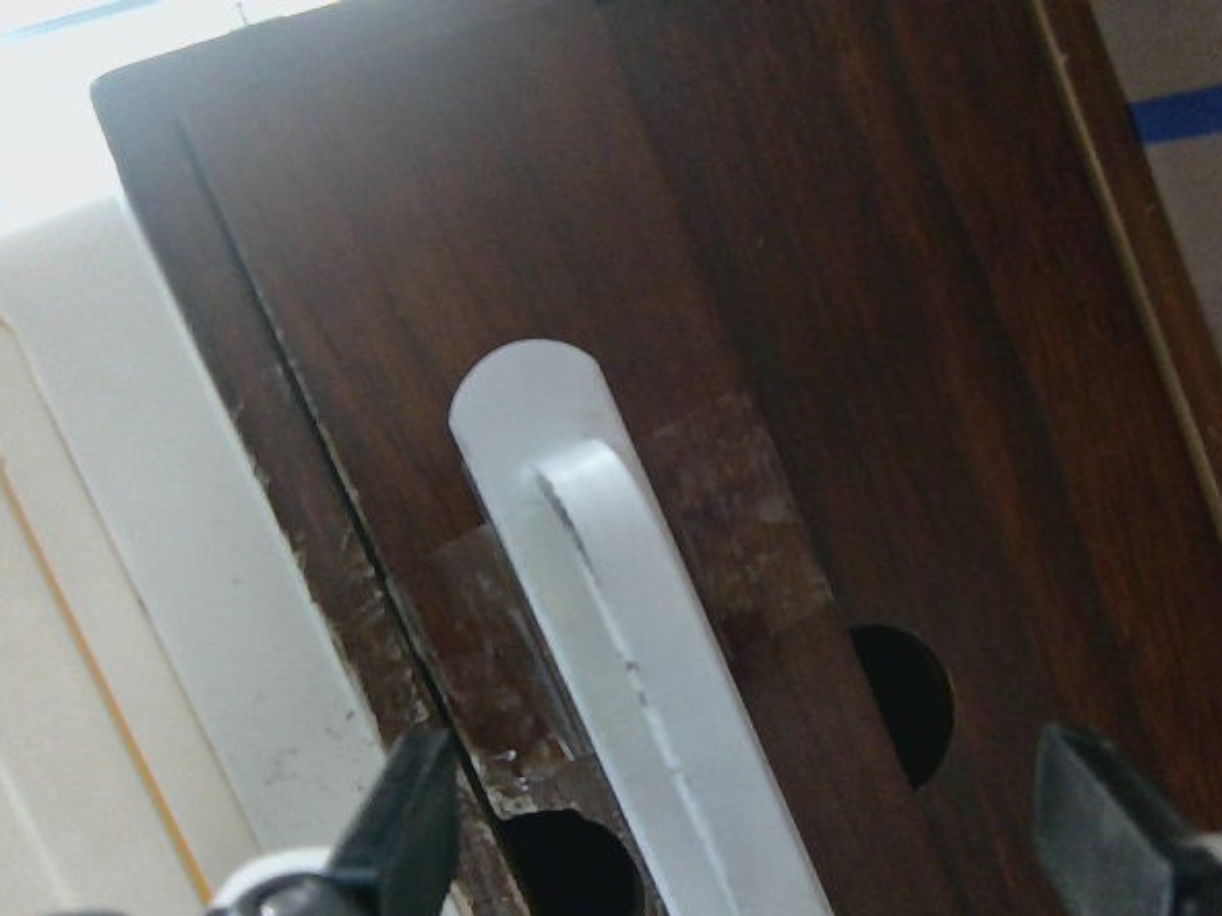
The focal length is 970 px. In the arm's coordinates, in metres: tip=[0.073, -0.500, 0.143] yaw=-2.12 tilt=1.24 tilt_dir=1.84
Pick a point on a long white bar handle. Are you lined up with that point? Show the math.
Long white bar handle: pixel (536, 422)
Going straight down, the gripper lands at: (743, 727)
Offset right in the image ≈ -0.064 m
Offset up in the image ≈ 0.015 m
Image right, in the arm's axes = (cos(yaw), sin(yaw)) = (cos(-2.12), sin(-2.12)) = (-0.522, -0.853)
Image up, in the arm's axes = (-sin(yaw), cos(yaw)) = (0.853, -0.522)
Move = offset right * image right + offset up * image up = -0.064 * (-0.522, -0.853) + 0.015 * (0.853, -0.522) = (0.046, 0.047) m
Target = tip + move = (0.073, -0.500) + (0.046, 0.047) = (0.119, -0.453) m
Distance to move = sqrt(0.046^2 + 0.047^2) = 0.066 m
Lined up (within 0.02 m)? 0.066 >= 0.02, so no
